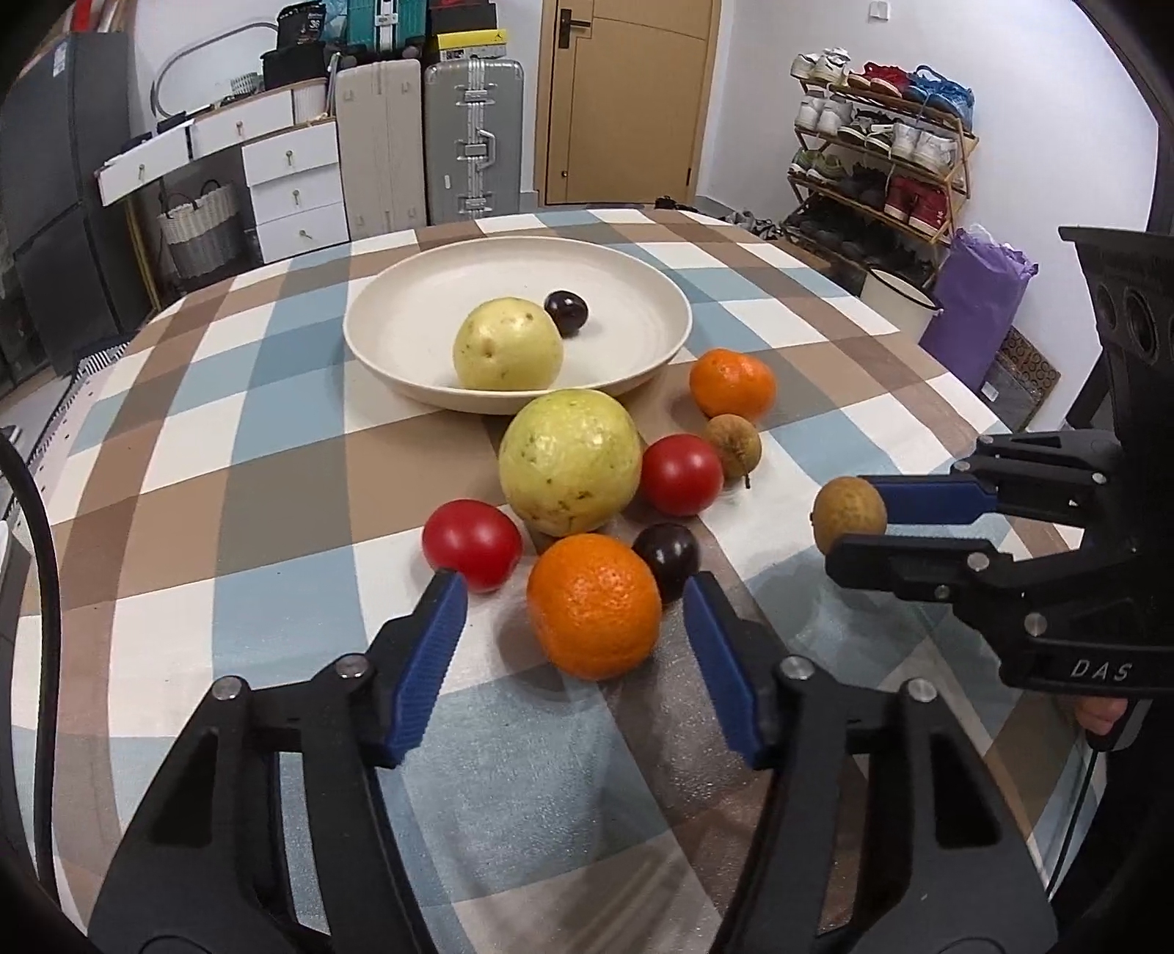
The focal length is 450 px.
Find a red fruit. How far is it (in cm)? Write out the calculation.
Location: (470, 538)
Edges: (429, 518), (514, 568)
Size in pixels = sqrt((514 - 429)^2 + (568 - 518)^2) = 99 px
True size ≈ 3.0 cm
Distance = focal length * true size / size in pixels = 450 * 3.0 / 99 = 13.6 cm
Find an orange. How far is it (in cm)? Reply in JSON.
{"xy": [593, 601], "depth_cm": 10.4}
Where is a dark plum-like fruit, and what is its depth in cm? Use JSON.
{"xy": [564, 306], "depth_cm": 23.7}
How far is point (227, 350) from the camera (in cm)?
23.6
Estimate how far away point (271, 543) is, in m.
0.146
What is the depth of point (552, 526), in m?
0.140
